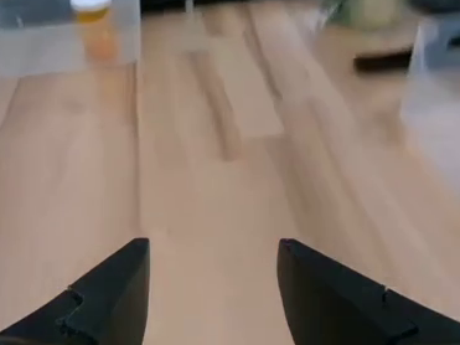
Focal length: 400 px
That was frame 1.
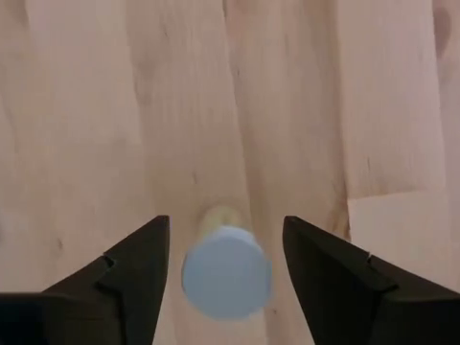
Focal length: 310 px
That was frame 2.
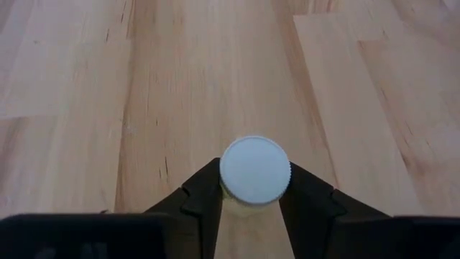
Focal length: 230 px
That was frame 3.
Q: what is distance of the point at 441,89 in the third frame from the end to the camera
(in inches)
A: Somewhere near 16.7 inches.
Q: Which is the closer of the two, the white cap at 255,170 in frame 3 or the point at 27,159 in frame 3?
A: It looks like the white cap at 255,170 in frame 3 is nearer.
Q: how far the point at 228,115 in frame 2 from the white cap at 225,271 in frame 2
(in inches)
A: Just about 3.1 inches.
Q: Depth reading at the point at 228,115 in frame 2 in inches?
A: That's 5.9 inches.
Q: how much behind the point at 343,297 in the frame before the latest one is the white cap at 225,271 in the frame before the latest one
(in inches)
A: Roughly 0.8 inches farther from the camera.
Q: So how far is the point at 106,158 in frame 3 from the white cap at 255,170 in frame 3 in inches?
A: It comes to 4.4 inches.
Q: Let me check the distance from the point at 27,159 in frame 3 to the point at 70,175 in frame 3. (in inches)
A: ~1.3 inches
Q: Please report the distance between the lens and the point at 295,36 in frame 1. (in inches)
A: The camera is 20.2 inches from the point at 295,36 in frame 1.
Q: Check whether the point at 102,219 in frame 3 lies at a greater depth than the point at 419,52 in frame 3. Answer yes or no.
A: no
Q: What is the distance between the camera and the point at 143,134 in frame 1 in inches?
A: Roughly 14.7 inches from the viewpoint.
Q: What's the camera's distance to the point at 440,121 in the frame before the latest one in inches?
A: 6.0 inches from the camera.
